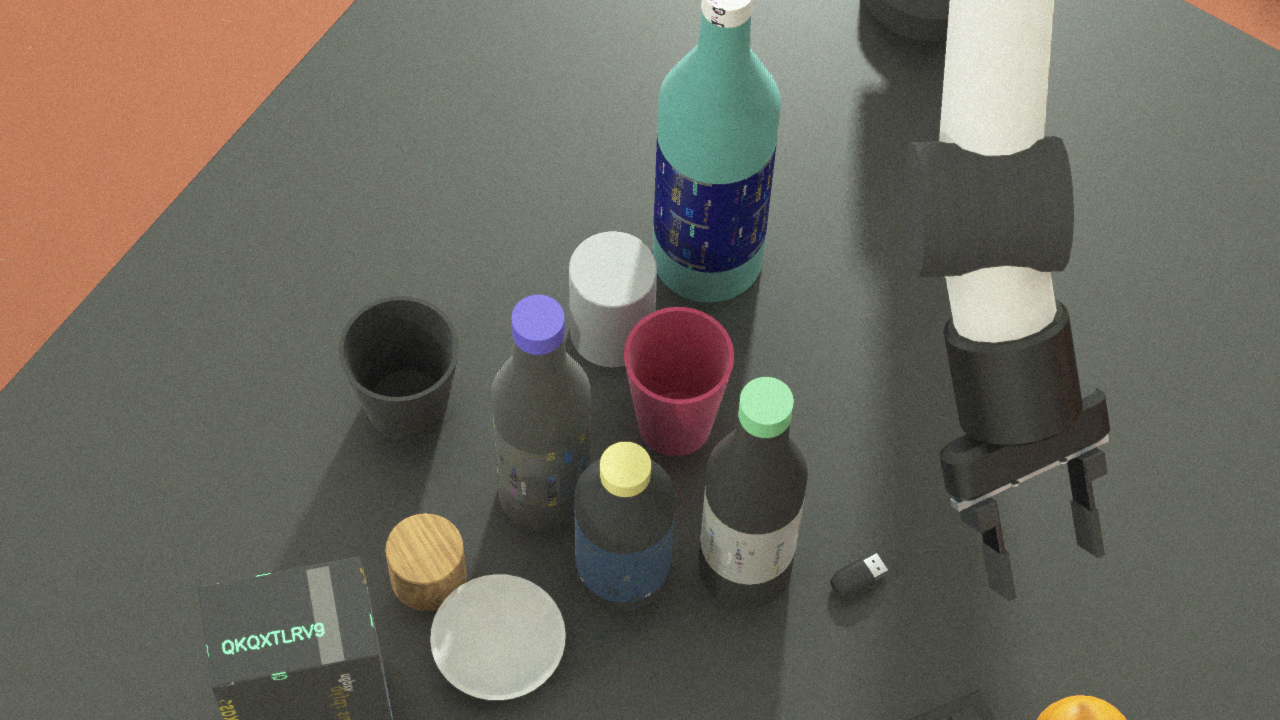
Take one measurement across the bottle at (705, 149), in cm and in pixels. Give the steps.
True size ~ 7.4 cm
Edges: (656, 147), (775, 153)
Apparent size = sqrt((775 - 656)**2 + (153 - 147)**2) = 119 px
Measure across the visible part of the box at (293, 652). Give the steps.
True size ~ 9.4 cm
Edges: (209, 669), (377, 637)
Apparent size = sqrt((377 - 209)**2 + (669 - 637)**2) = 171 px
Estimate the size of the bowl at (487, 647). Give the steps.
True size ~ 8.2 cm
Edges: (451, 683), (544, 591)
Apparent size = sqrt((544 - 451)**2 + (683 - 591)**2) = 131 px
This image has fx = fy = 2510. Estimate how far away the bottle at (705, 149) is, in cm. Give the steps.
Distance = focal length * true size / apparent size = 2510 * 7.4 / 119 = 156.1 cm
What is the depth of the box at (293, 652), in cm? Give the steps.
Distance = focal length * true size / apparent size = 2510 * 9.4 / 171 = 138.0 cm
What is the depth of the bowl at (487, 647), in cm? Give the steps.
Distance = focal length * true size / apparent size = 2510 * 8.2 / 131 = 157.1 cm
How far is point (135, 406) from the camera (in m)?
1.658
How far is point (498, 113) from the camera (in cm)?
177.1
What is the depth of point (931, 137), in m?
1.768
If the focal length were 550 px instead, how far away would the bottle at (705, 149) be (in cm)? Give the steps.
Distance = focal length * true size / apparent size = 550 * 7.4 / 119 = 34.2 cm
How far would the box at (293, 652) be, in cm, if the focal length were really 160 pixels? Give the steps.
Distance = focal length * true size / apparent size = 160 * 9.4 / 171 = 8.8 cm
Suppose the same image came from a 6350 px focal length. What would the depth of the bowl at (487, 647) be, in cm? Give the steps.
Distance = focal length * true size / apparent size = 6350 * 8.2 / 131 = 397.5 cm
